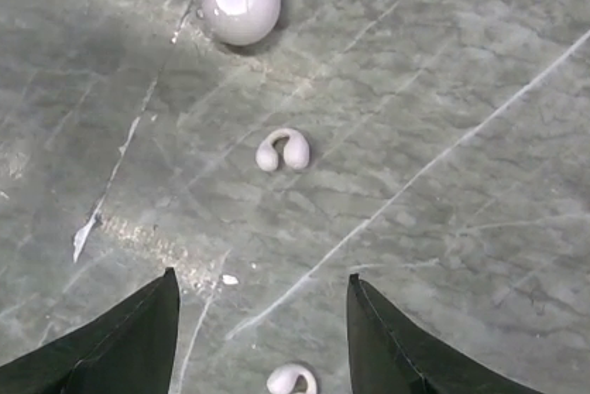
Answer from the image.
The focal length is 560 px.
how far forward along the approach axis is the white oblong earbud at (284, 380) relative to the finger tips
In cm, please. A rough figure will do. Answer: Measured along the approach axis, the fingertips are short of the white oblong earbud at (284, 380) by 4 centimeters.
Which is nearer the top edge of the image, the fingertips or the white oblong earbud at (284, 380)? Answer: The fingertips are nearer the top of the image than the white oblong earbud at (284, 380).
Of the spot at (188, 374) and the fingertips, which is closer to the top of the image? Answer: The fingertips are nearer the top of the image than the spot at (188, 374).
